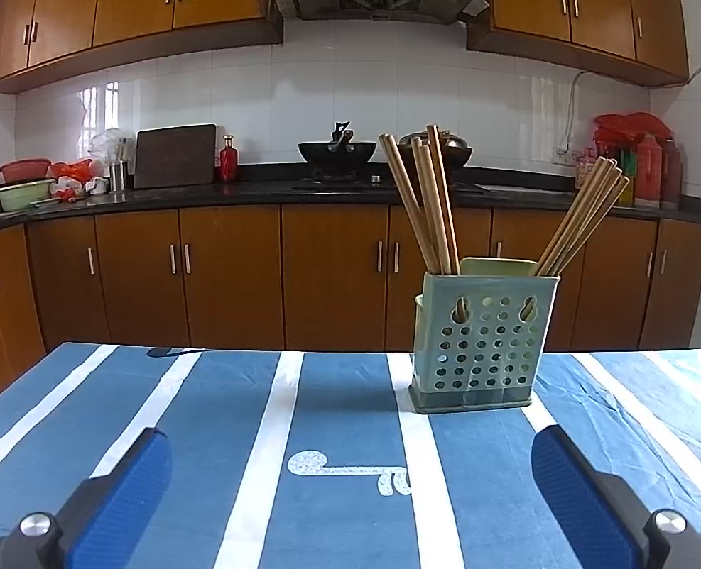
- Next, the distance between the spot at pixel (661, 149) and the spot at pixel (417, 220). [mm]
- 2018 mm
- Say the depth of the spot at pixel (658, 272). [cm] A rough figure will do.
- 159 cm
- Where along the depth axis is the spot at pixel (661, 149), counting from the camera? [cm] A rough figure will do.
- 163 cm
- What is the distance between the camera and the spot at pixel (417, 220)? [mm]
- 350 mm
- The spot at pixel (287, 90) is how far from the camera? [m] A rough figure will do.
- 1.95 m
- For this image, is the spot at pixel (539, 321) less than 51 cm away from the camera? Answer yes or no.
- yes
